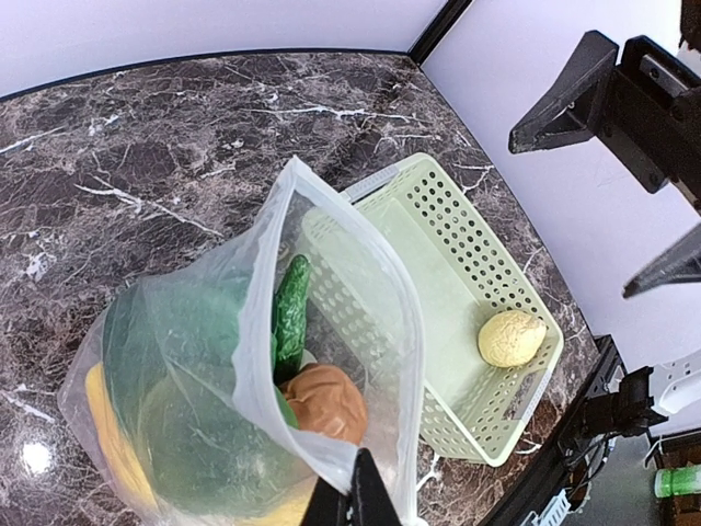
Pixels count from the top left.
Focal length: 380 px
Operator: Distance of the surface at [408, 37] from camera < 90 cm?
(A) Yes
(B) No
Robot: A
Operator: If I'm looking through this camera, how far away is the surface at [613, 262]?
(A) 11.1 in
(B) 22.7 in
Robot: B
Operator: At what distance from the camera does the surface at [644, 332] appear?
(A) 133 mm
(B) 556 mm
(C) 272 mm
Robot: B
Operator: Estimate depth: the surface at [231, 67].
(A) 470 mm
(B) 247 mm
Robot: A
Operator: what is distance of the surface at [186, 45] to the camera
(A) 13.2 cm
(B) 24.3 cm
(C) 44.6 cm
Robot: C
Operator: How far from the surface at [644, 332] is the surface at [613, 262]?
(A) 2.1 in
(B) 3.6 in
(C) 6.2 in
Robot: C
